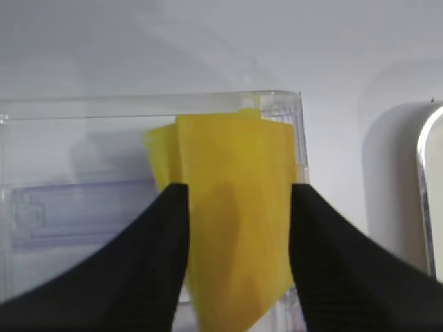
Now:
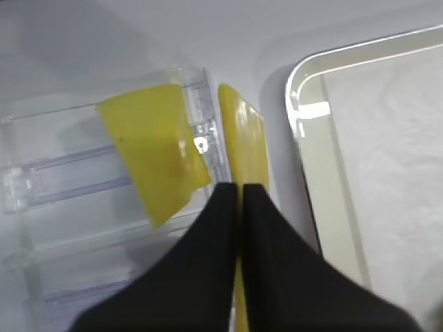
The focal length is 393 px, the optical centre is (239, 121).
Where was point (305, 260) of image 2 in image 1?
on the gripper
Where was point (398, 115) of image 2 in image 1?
out of view
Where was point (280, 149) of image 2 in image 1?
[386, 220]
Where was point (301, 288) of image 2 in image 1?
on the gripper
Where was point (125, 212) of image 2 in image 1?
hidden
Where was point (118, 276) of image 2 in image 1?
out of view
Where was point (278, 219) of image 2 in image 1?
on the gripper
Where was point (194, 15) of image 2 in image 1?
[286, 12]
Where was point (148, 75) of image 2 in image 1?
[209, 87]
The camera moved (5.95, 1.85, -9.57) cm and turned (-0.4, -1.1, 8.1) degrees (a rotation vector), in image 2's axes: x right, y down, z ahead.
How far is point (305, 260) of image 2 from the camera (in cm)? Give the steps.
Match in image 1: it moves with the camera, so can't triangulate
Depth by eye ≈ 7.5 cm
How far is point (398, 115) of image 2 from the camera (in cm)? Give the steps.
Match in image 1: out of view, so can't triangulate
Depth by eye ≈ 30.6 cm
